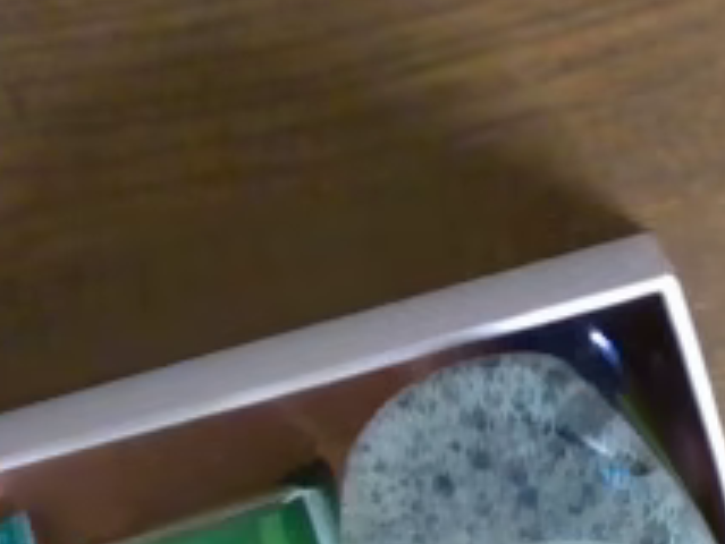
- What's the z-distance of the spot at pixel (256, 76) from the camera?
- From the lens, the spot at pixel (256, 76) is about 9.2 inches away.
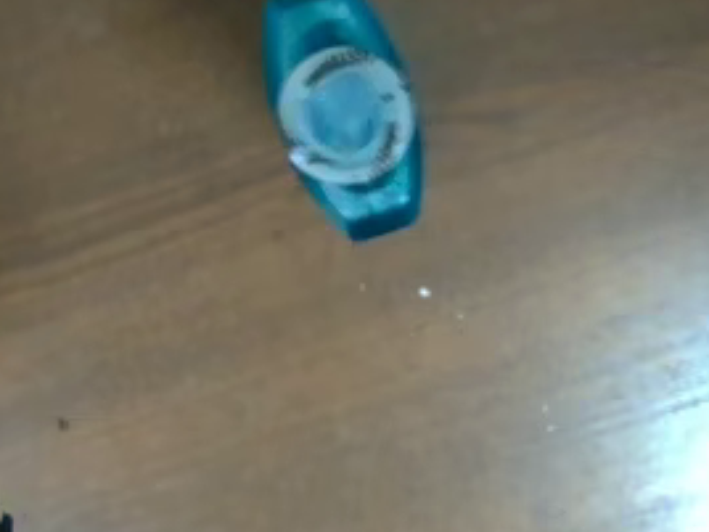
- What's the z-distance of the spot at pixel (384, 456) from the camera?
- From the lens, the spot at pixel (384, 456) is about 15.7 inches away.
